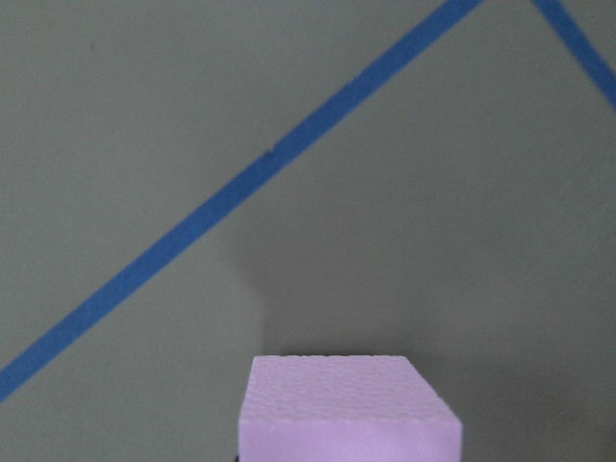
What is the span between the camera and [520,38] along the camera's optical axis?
0.202m

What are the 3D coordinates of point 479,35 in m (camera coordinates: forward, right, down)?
(0.201, 0.077, -0.089)

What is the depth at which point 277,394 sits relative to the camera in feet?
0.480

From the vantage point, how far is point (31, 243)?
0.189 m

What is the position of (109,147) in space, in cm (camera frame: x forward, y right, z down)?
(19.2, -8.5, -3.7)

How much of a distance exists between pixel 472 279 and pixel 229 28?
0.154m

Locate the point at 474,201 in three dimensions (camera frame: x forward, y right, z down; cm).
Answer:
(20.0, 7.5, -1.4)

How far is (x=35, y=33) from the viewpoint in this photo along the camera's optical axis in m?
0.190

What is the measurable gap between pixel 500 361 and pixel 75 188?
0.201 meters

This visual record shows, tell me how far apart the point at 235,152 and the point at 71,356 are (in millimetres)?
111

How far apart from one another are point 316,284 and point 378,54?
0.106 meters

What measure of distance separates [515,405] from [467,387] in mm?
24

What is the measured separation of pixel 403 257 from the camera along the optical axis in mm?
198

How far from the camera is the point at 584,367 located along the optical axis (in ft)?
0.661

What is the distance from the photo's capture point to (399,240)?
19.8cm

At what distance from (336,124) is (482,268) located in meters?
0.091

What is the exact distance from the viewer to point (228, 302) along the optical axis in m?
0.194

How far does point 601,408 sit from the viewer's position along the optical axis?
202 millimetres
